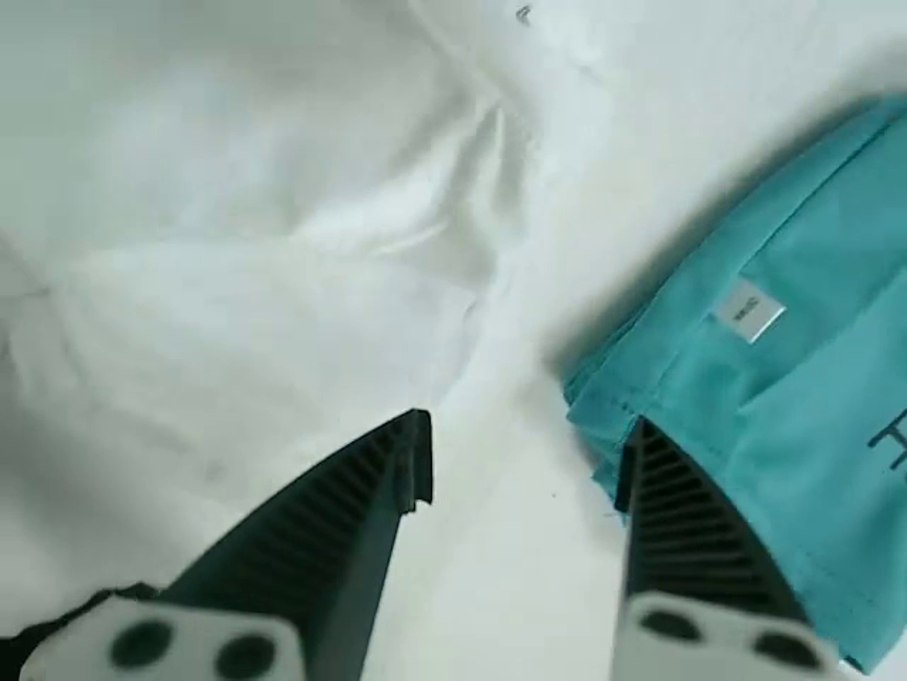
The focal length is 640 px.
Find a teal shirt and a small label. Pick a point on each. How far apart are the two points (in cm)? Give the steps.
Teal shirt: pixel (765, 369), depth ≈ 19.2 cm
Small label: pixel (747, 311), depth ≈ 18.5 cm
Difference across the image ≈ 1.9 cm
Depth difference = 19.2 - 18.5 = 0.7 cm
Total distance = sqrt(difference across the image^2 + depth difference^2) = sqrt(1.9^2 + 0.7^2) = 2.0 cm
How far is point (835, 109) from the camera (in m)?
0.183
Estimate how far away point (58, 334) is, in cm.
21.1
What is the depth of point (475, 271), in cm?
20.1
